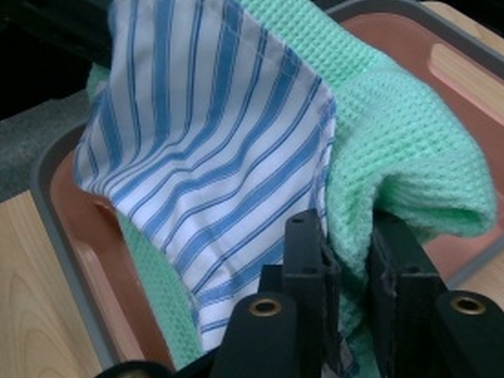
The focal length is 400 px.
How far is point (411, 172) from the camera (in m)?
0.086
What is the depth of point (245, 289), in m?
0.099
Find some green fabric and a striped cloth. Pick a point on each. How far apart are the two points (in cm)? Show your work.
Green fabric: at (409, 170), depth ≈ 8.6 cm
Striped cloth: at (201, 154), depth ≈ 12.2 cm
Gap in the image plane ≈ 5.5 cm
Depth gap = 12.2 - 8.6 = 3.6 cm
Distance = √(gap in the image plane² + depth gap²) = √(5.5² + 3.6²) = 6.6 cm
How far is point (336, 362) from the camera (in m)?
0.086
